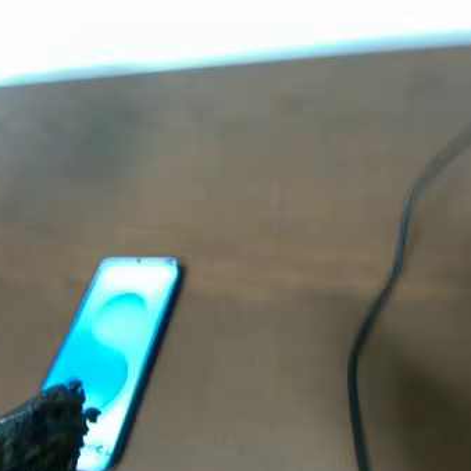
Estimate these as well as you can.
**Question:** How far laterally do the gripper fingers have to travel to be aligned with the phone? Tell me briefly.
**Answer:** 12.7 cm to the left or so.

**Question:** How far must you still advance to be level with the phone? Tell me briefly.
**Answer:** 19.3 cm more.

